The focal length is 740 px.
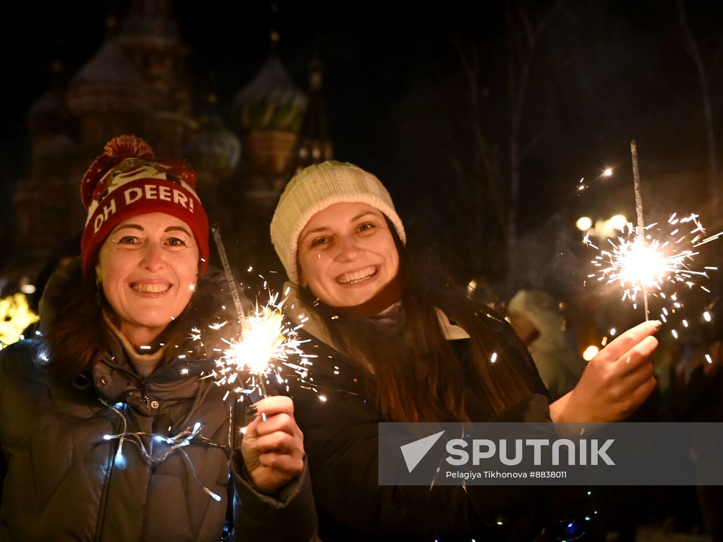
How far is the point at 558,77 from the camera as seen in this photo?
15.1m

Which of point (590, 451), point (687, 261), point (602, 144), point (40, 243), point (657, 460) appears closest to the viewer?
point (590, 451)

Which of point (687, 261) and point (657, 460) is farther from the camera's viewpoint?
point (657, 460)

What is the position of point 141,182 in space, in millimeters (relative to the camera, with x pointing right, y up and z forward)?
(-834, 335, 2780)

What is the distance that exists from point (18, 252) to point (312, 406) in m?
43.2

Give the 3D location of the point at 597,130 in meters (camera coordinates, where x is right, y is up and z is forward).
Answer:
(4.34, 2.57, 13.61)

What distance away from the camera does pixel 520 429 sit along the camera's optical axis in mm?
2305

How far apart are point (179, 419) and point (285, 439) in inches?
21.5

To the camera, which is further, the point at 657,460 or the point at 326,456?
the point at 657,460

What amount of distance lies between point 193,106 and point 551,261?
43178 millimetres

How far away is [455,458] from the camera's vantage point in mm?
2478

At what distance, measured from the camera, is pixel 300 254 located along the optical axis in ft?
9.69

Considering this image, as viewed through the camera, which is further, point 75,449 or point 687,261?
point 687,261

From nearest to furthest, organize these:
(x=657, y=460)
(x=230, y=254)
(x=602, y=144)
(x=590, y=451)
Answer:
(x=590, y=451) < (x=230, y=254) < (x=657, y=460) < (x=602, y=144)

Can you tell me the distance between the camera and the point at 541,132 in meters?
14.7

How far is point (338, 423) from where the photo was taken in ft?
8.41

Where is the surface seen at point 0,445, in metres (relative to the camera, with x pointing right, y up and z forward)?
(-1.26, -0.61, 2.56)

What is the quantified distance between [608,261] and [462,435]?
2.86ft

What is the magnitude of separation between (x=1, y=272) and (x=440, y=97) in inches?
1210

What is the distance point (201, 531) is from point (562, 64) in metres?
14.1

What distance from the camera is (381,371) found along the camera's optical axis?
8.93 ft

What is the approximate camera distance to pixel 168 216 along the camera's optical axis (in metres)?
2.75

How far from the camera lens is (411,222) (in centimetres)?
340
